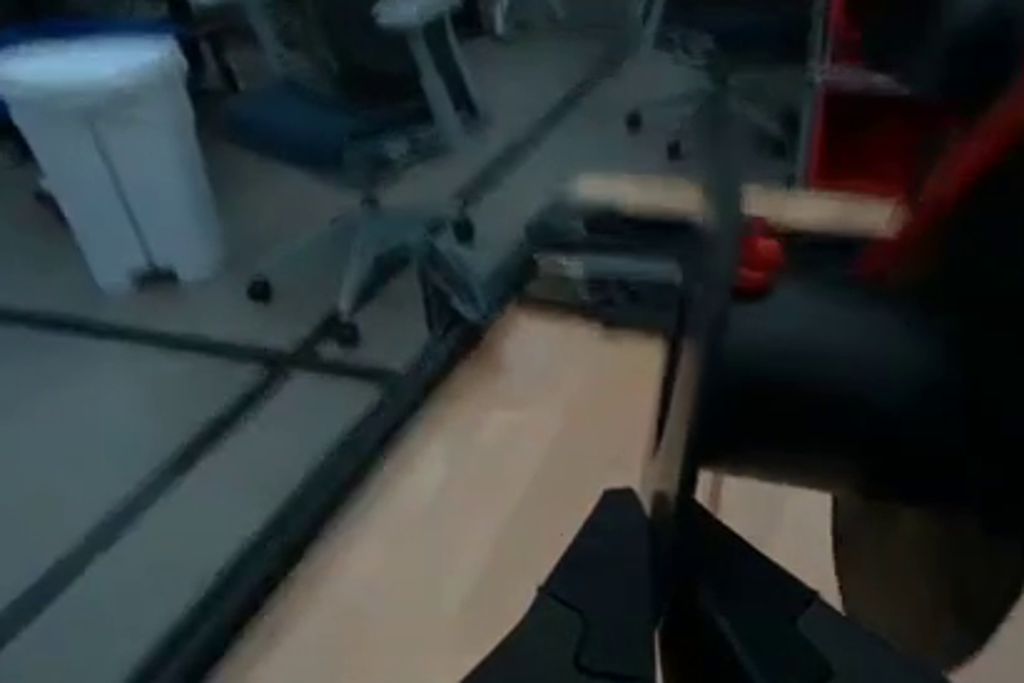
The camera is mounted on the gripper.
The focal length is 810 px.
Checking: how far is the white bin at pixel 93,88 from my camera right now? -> 1925 millimetres
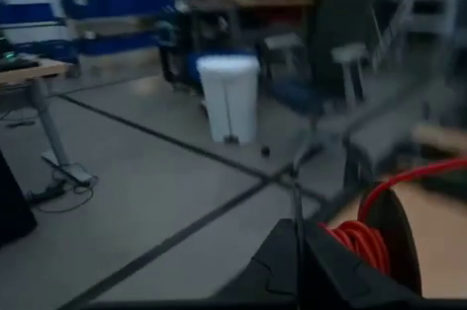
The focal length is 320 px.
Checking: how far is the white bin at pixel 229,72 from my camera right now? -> 2239 millimetres
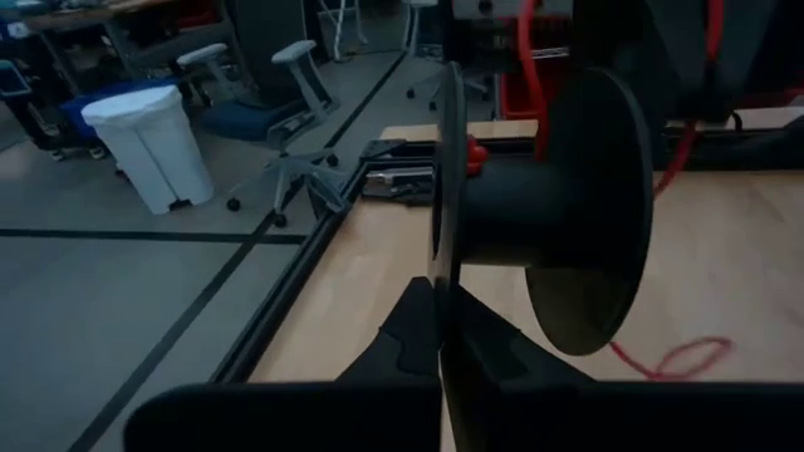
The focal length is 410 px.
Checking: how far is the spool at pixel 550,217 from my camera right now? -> 103 millimetres
